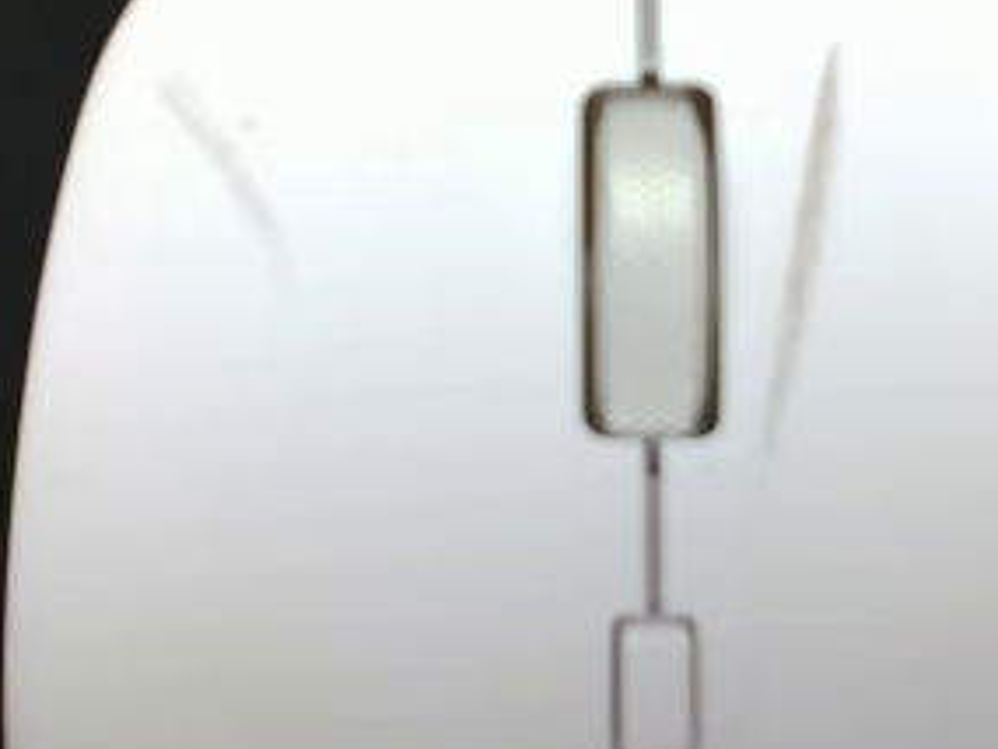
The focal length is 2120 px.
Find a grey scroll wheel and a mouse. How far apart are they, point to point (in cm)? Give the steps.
Grey scroll wheel: pixel (653, 173), depth: about 9.9 cm
Mouse: pixel (646, 512), depth: about 9.8 cm
Gap in the image plane: about 1.6 cm
Depth gap = 9.9 - 9.8 = 0.1 cm
Total distance = sqrt(gap in the image plane^2 + depth gap^2) = sqrt(1.6^2 + 0.1^2) = 1.6 cm
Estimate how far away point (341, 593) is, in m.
0.096
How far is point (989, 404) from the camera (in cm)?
9.8
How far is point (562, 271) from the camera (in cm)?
9.8
